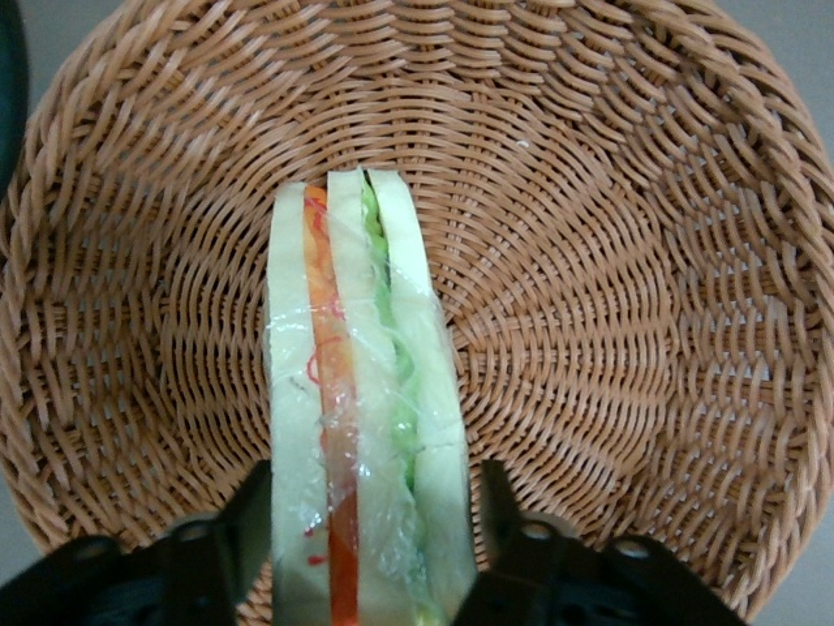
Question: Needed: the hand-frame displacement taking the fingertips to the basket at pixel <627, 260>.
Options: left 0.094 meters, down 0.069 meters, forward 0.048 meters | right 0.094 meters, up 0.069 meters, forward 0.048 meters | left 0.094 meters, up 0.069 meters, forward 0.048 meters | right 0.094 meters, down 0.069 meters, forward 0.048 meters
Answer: right 0.094 meters, up 0.069 meters, forward 0.048 meters

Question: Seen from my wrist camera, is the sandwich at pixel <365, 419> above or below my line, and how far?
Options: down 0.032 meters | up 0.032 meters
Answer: up 0.032 meters

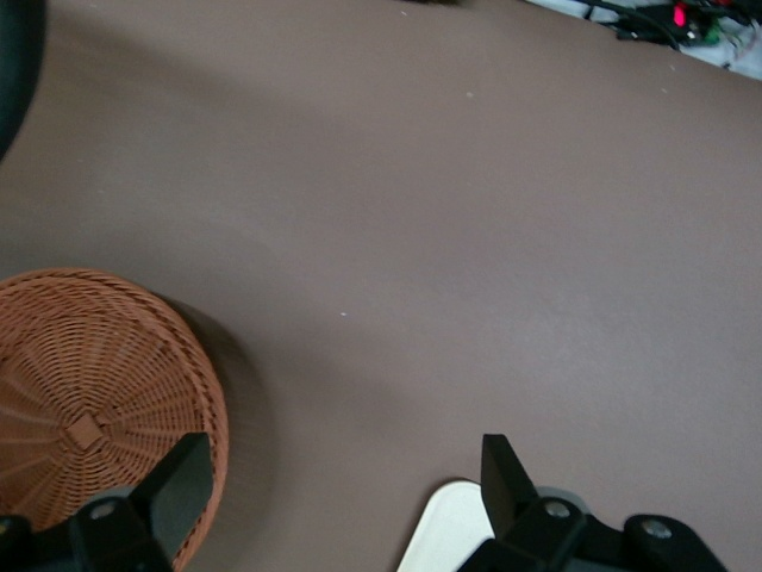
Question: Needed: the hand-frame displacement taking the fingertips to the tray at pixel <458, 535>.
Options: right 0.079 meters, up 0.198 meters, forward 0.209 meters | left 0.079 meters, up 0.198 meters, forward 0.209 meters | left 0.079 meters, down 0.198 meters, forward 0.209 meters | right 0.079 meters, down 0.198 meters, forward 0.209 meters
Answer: right 0.079 meters, down 0.198 meters, forward 0.209 meters

